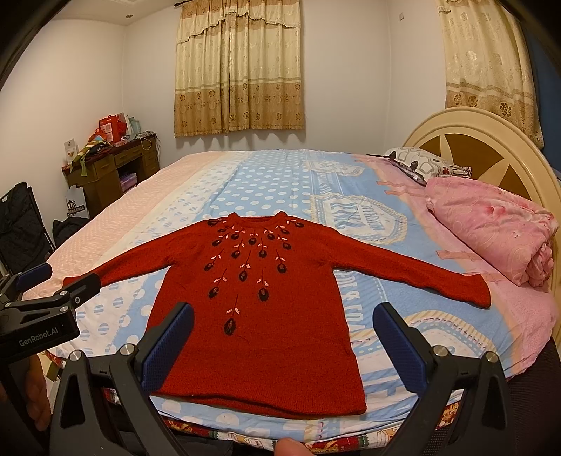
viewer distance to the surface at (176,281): 414 mm
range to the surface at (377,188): 881 mm
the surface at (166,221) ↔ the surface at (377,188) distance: 864 mm
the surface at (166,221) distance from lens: 643 mm
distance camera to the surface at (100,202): 1425 mm
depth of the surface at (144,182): 1016 mm
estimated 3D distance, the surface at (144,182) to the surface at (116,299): 901 mm
